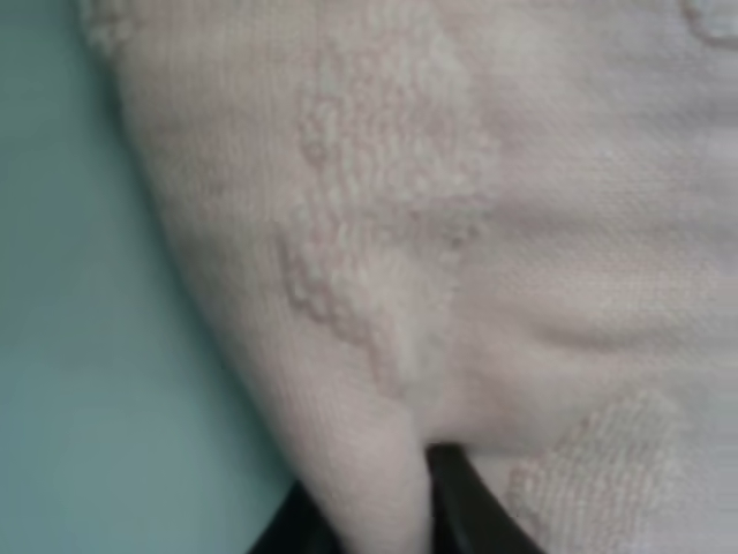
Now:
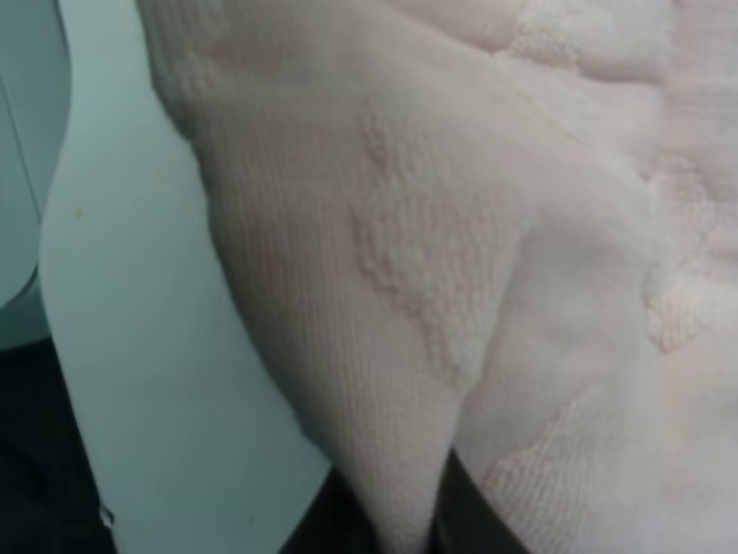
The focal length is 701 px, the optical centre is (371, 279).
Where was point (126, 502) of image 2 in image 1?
out of view
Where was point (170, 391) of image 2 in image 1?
out of view
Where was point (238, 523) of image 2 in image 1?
out of view
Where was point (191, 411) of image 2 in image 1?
out of view
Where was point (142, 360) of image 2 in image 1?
out of view
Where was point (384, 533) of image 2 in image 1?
moved
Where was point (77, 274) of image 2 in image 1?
out of view
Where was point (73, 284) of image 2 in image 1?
out of view
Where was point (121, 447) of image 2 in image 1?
out of view
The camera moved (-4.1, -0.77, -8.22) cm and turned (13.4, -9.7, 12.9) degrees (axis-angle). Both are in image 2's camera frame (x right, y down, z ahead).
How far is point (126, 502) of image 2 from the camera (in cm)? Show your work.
Match in image 1: out of view, so can't triangulate
Estimated depth ≈ 20.8 cm
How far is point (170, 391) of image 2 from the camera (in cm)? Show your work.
Match in image 1: out of view, so can't triangulate
Estimated depth ≈ 20.0 cm
